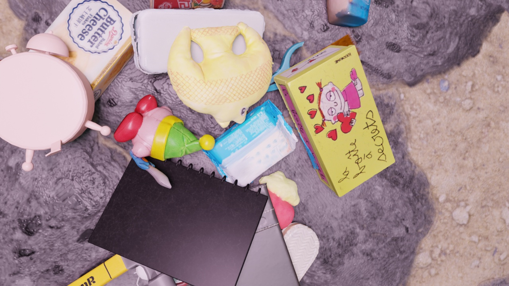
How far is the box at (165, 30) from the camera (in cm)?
57.0
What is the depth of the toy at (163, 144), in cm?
56.2
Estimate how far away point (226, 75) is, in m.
0.52
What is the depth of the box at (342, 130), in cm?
59.9
